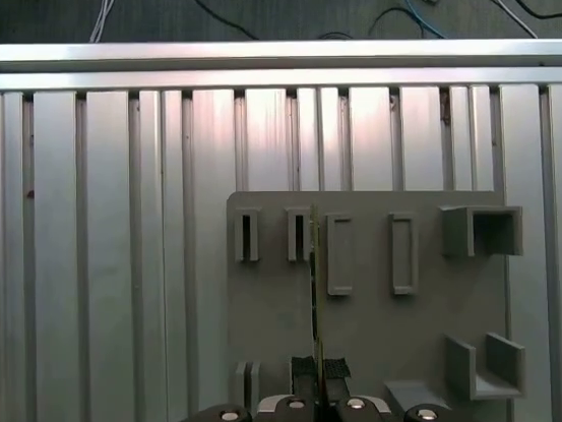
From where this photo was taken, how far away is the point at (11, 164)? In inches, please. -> 12.1 inches.
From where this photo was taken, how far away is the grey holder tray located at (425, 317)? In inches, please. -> 11.6 inches.
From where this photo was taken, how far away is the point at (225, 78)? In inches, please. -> 12.2 inches.
